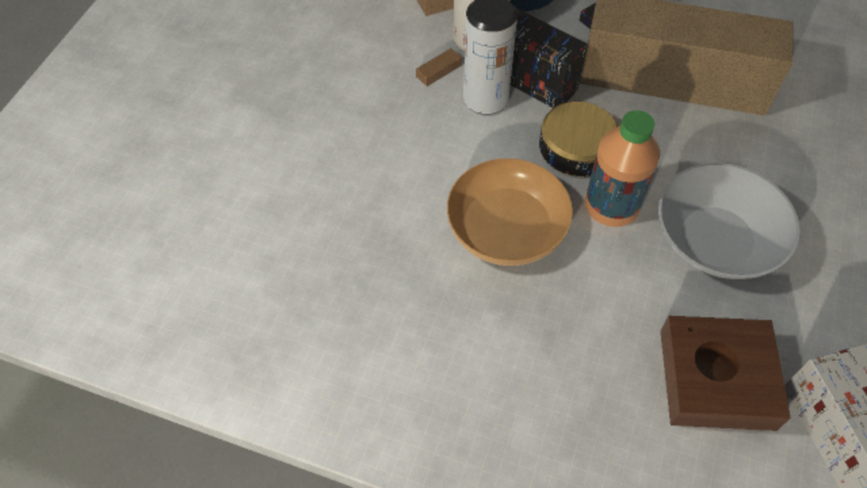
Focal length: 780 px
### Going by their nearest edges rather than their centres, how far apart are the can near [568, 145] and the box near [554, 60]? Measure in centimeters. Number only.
1.4

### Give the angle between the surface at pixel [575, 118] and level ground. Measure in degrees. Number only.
0

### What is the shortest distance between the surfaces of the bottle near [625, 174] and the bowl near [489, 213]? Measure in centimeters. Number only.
2.4

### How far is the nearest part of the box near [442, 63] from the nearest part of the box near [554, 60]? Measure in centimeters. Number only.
3.6

